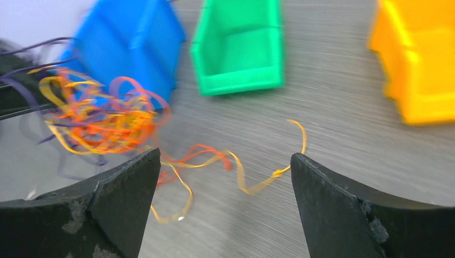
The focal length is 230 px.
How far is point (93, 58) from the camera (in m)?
0.412
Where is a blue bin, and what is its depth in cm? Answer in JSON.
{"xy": [142, 40], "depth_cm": 32.5}
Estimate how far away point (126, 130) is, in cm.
19.7
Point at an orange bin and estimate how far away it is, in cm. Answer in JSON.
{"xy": [427, 19], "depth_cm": 31.2}
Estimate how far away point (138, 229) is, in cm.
11.7
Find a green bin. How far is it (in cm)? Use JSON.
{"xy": [237, 51], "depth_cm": 41.5}
